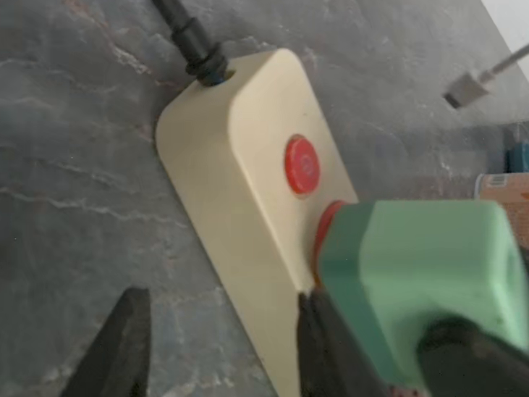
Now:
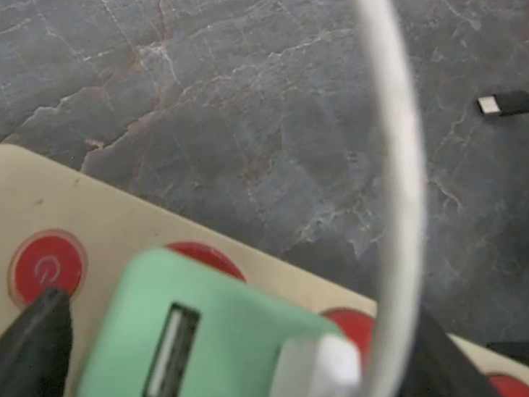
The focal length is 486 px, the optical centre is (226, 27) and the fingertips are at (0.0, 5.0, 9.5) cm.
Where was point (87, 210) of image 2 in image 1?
[323, 142]
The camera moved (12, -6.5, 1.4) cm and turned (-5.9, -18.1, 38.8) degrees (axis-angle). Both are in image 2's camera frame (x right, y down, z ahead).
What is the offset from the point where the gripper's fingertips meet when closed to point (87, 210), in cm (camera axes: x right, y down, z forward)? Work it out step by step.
In image 1: (323, 142)
Lens distortion: small
With the camera's turn undone = (323, 142) rotated by (5.9, 18.1, -38.8) degrees = (529, -45)
Disparity in x = 529 - 87 = 442 px
Pixels from centre = 529 - 226 = 303 px
Depth = (focal length · move right - pixels from centre · move ahead) / disparity = (486 · 12 - 303 · 1.4) / 442 = (5832 - 424.2) / 442 = 5407.8 / 442 = 12.2 cm
Right of the camera ≈ -3.5 cm
Down from the camera ≈ 4.3 cm
From the fingertips = (right, down, depth) - fingertips = (-3.5, 4.3, 12.2) - (0.0, 5.0, 9.5) = (-3.5, -0.7, 2.7) cm
If I closed now, would that point be between the fingertips? no
